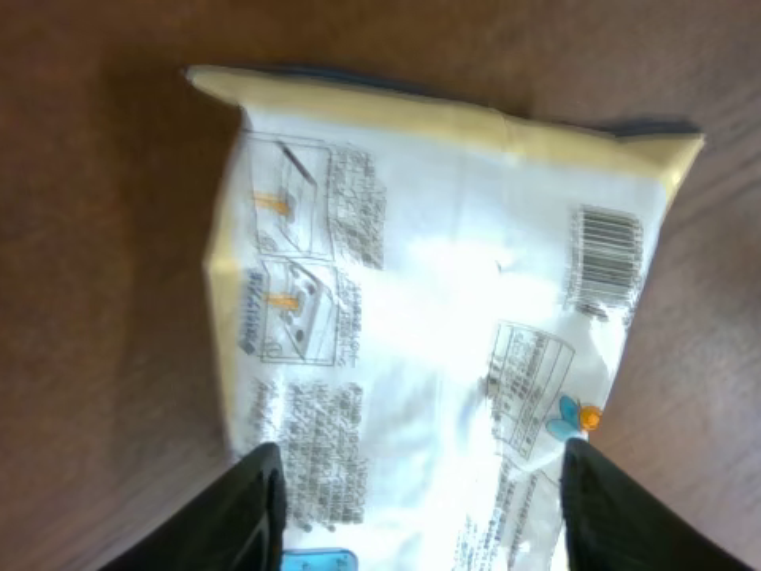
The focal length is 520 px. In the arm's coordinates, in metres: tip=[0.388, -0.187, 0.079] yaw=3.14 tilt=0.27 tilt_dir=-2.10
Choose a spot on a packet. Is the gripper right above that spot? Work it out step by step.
Packet: pixel (425, 286)
Going straight down, the gripper lands at: (403, 388)
Error right in the image ≈ 0.006 m
Error up in the image ≈ 0.026 m
Image right, in the arm's axes = (cos(yaw), sin(yaw)) = (cos(3.14), sin(3.14)) = (-1.000, 0.002)
Image up, in the arm's axes = (-sin(yaw), cos(yaw)) = (-0.002, -1.000)
Move = error right × image right + error up × image up = 0.006 × (-1.000, 0.002) + 0.026 × (-0.002, -1.000) = (-0.006, -0.026) m
Target = tip + move = (0.388, -0.187) + (-0.006, -0.026) = (0.382, -0.213) m
Distance to move = √((-0.006)² + (-0.026)²) = 0.027 m
Lined up (within 0.02 m)? 0.027 ≥ 0.02, so no
